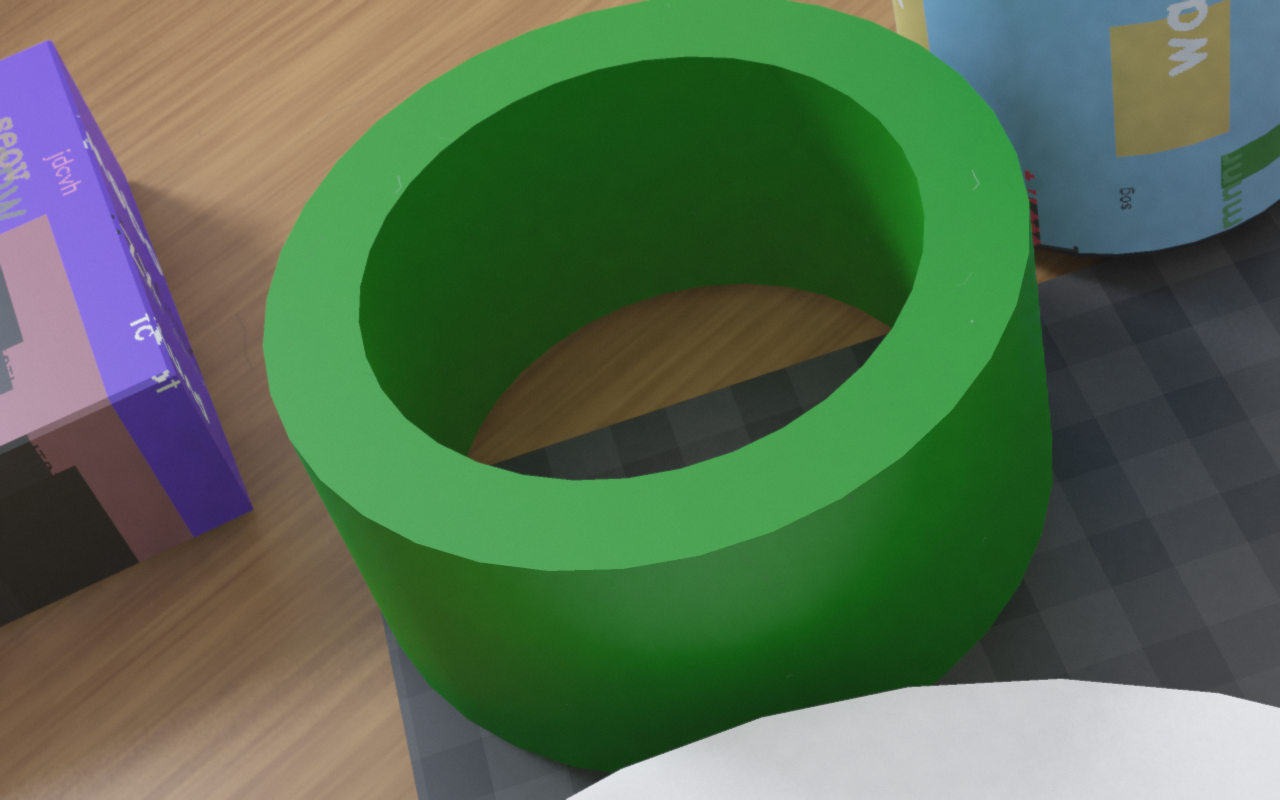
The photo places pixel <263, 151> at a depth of 38.5 cm.
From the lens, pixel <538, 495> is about 25.4 cm away.
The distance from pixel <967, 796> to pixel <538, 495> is 6.2 cm.
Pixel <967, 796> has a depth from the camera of 24.9 cm.
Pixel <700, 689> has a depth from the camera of 26.4 cm.
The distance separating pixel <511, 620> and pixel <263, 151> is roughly 15.5 cm.
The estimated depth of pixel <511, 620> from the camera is 25.8 cm.
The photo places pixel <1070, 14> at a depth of 28.3 cm.
